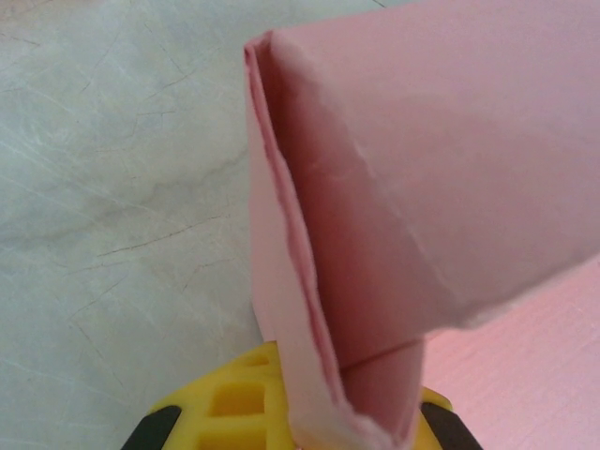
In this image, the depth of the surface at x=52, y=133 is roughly 12.6 centimetres.
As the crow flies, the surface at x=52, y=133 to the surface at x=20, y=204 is 2.7 centimetres.
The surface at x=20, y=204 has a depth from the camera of 11.9 centimetres.
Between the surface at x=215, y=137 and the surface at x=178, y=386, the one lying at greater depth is the surface at x=215, y=137.
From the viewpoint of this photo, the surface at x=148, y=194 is 12.9 centimetres away.
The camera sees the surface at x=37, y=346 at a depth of 11.2 centimetres.
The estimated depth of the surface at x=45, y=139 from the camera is 12.5 centimetres.
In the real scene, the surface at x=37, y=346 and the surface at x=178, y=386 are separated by 4.4 centimetres, point to point.
